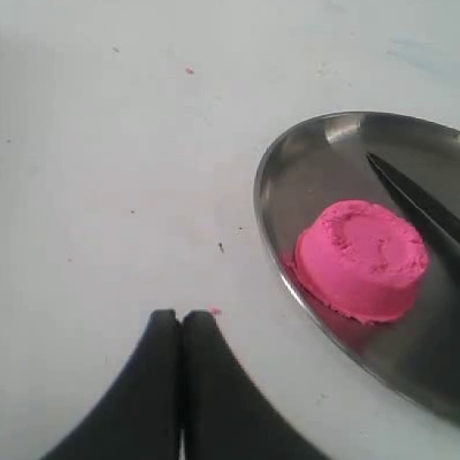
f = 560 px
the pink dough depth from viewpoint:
303 millimeters
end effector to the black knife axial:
266 millimeters
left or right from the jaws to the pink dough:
right
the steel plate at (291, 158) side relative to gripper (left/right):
right
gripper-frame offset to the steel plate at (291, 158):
right 80 millimeters; down 39 millimeters; forward 282 millimeters
